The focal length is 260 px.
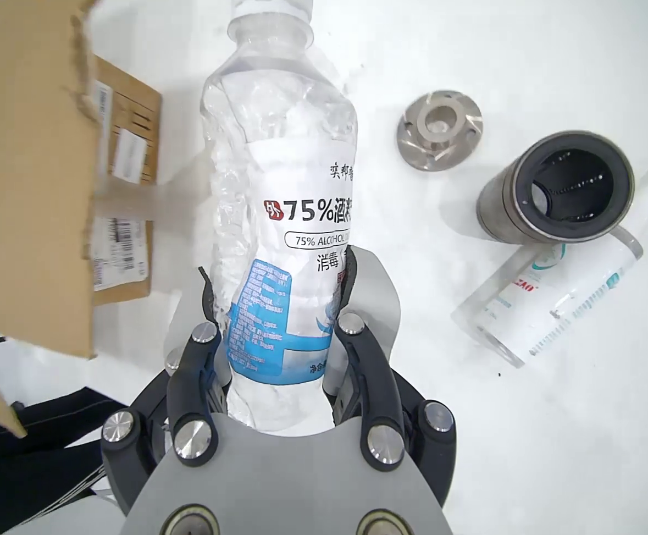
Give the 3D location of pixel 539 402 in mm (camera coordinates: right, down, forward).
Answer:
(153, 97, 194)

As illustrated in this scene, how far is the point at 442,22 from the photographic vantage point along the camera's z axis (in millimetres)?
194

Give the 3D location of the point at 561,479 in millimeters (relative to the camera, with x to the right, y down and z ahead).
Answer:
(176, 156, 191)

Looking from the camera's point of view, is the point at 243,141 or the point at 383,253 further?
the point at 383,253

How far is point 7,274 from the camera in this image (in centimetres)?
14.1

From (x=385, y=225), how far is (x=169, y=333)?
173 mm

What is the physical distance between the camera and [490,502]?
206 millimetres

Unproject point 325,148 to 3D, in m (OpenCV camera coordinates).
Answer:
(-0.001, -0.038, 0.085)

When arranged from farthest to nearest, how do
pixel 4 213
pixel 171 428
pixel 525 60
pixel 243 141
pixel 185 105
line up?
pixel 185 105 → pixel 525 60 → pixel 4 213 → pixel 243 141 → pixel 171 428

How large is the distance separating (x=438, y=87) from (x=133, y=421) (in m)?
0.259

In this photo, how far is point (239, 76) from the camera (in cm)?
8.0

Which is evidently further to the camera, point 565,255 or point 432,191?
point 432,191

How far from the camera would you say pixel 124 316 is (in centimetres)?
31.1

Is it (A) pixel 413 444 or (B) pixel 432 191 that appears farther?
(B) pixel 432 191

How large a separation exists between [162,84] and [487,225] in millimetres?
355

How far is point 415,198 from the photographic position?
210mm

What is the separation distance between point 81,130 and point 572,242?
251 millimetres

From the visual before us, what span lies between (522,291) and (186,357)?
184 mm

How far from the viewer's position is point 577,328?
185 mm

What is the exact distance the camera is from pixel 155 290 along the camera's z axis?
0.294 m

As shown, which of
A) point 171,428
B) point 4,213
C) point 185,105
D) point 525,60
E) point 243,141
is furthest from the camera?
point 185,105

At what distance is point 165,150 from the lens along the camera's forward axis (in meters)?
0.279

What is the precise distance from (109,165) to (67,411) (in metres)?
1.002
